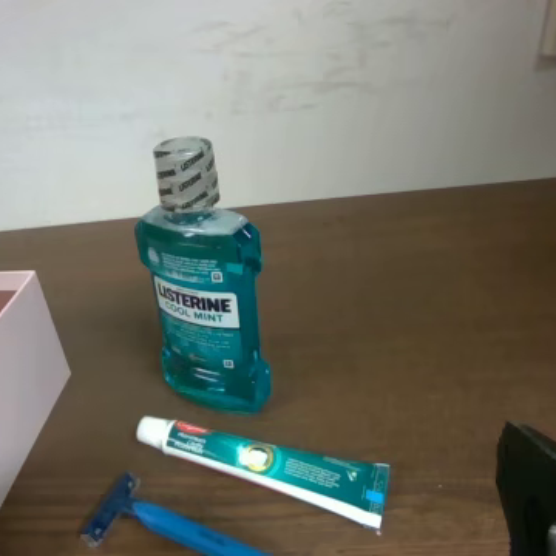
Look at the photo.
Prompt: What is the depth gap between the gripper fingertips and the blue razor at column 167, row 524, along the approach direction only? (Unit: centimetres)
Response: Approximately 11.0 centimetres.

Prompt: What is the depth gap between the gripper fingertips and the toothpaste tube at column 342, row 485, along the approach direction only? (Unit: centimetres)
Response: Approximately 12.1 centimetres.

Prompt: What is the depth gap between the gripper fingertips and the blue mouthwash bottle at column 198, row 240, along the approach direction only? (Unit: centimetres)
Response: Approximately 17.4 centimetres.

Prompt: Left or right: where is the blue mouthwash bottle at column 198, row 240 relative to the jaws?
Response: Left.

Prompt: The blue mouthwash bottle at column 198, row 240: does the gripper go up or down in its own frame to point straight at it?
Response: Shift down.

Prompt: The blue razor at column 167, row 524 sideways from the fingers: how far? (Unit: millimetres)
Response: Something like 28 millimetres to the left.

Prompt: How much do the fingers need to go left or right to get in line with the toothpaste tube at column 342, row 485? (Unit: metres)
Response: Should be 0.063 metres to the right.

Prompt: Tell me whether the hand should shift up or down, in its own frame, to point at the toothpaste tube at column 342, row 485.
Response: It's down.

